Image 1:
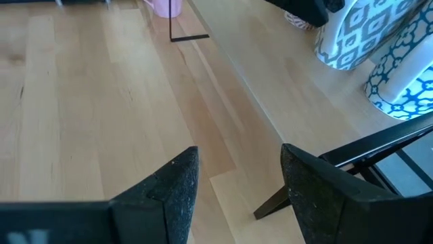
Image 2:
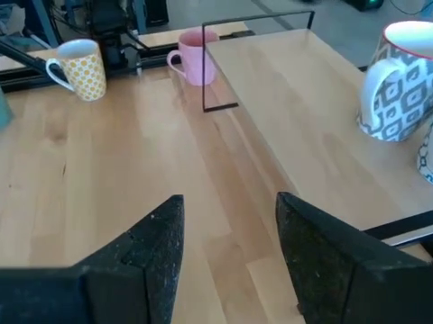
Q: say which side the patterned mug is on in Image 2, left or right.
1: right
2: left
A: 1
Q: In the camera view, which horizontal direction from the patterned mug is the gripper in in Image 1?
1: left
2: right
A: 1
